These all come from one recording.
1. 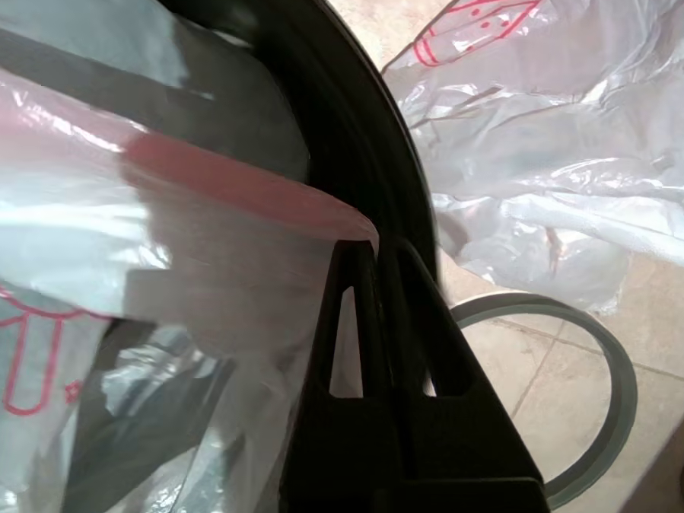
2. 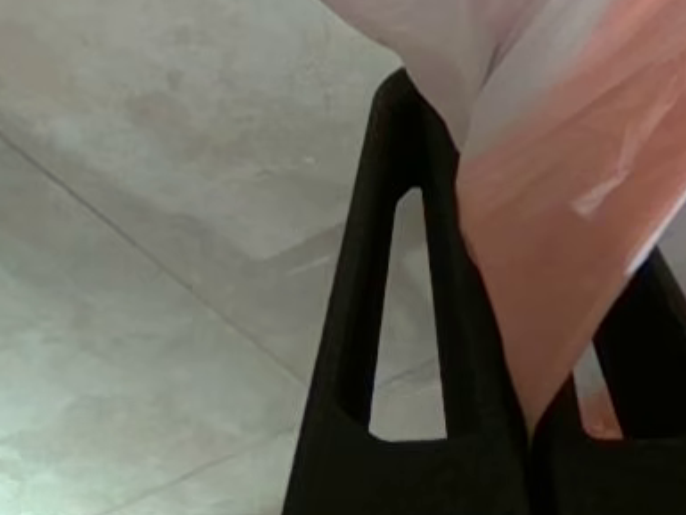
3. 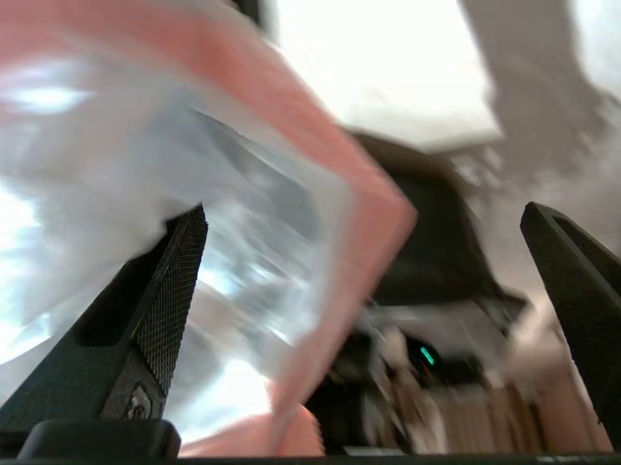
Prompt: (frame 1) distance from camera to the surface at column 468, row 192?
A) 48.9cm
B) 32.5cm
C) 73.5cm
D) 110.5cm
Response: B

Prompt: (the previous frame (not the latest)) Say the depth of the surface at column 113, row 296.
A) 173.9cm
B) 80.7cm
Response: B

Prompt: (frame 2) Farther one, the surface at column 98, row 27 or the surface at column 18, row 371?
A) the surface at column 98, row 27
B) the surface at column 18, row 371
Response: B

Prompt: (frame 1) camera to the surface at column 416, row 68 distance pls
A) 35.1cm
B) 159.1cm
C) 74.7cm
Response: A

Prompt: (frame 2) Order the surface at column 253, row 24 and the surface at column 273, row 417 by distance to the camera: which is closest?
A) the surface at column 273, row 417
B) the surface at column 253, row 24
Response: B

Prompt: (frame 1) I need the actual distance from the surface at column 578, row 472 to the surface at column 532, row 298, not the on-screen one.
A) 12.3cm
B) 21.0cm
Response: B

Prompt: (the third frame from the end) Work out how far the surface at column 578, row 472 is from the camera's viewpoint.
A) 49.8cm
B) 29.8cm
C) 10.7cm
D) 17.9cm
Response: A

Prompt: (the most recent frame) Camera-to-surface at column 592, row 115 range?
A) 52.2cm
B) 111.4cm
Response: A

